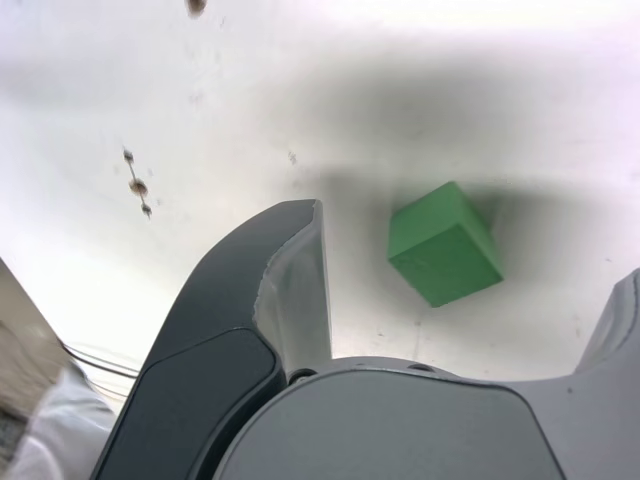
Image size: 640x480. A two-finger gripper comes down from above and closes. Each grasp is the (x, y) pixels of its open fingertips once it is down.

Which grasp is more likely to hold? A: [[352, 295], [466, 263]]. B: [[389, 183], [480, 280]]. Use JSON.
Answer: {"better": "B", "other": "finger_hits_object"}

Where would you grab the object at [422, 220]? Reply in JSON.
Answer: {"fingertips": [[364, 203], [522, 253]]}

